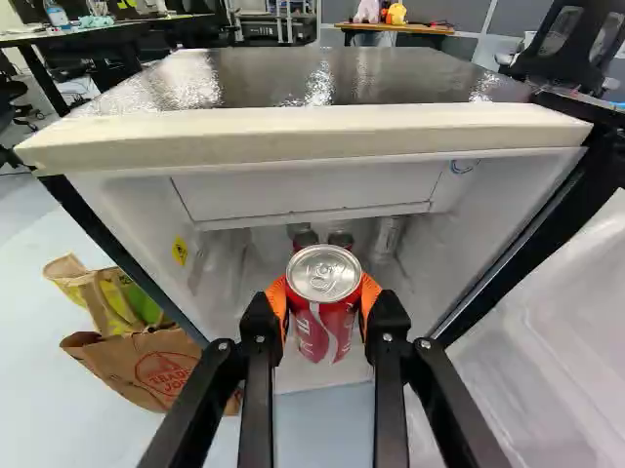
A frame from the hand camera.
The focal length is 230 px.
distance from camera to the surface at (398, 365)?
approx. 11.2 cm
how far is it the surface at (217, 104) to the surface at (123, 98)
approx. 9.5 cm
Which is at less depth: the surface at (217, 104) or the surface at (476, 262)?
the surface at (217, 104)
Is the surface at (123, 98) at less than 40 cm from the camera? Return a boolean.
true
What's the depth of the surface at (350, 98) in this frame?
approx. 20.8 cm
